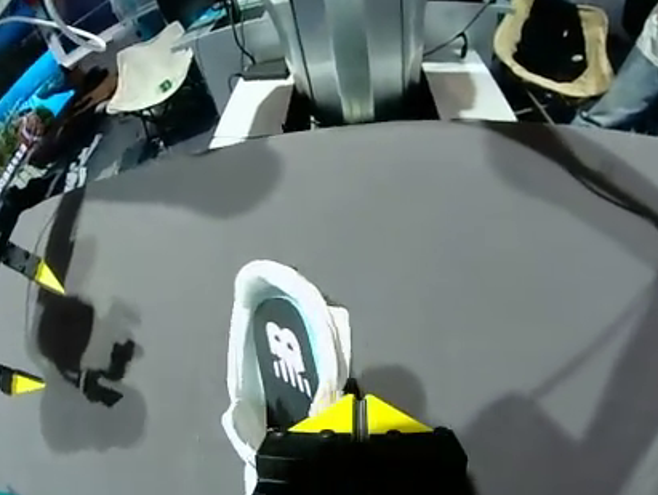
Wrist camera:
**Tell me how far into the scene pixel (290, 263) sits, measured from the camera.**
37.1 centimeters

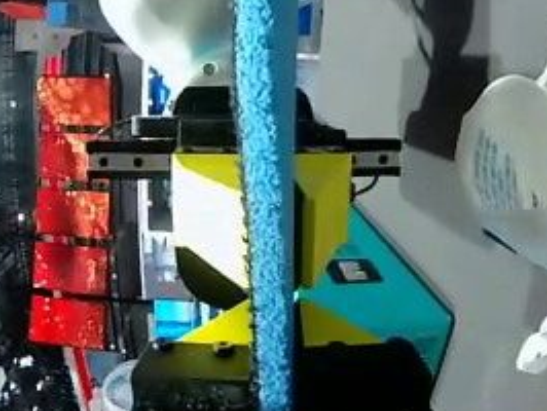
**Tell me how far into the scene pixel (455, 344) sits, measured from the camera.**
37.4 centimeters

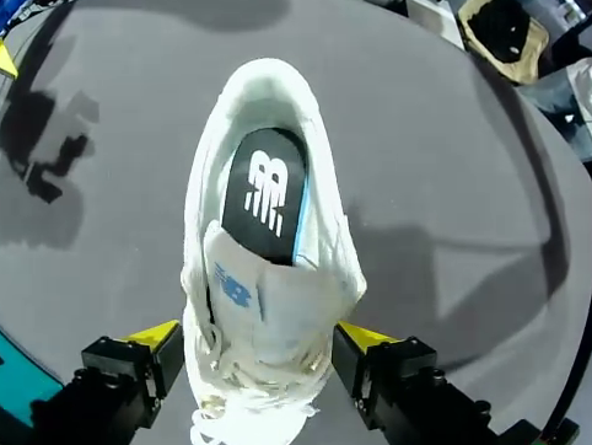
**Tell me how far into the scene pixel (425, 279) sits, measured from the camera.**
23.4 centimeters

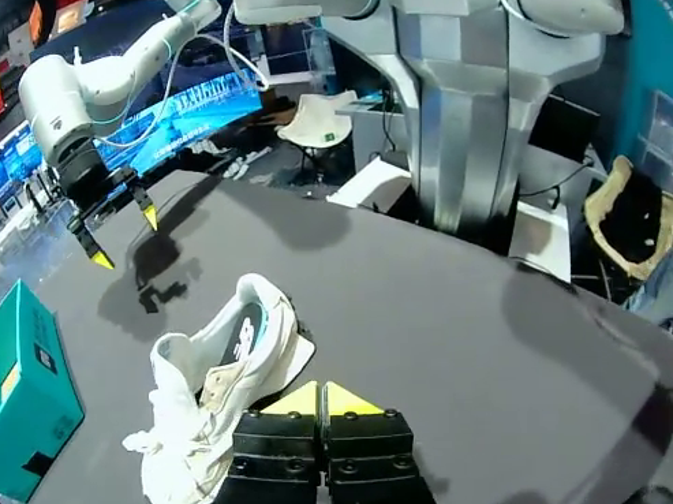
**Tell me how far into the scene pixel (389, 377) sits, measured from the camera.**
30.5 centimeters

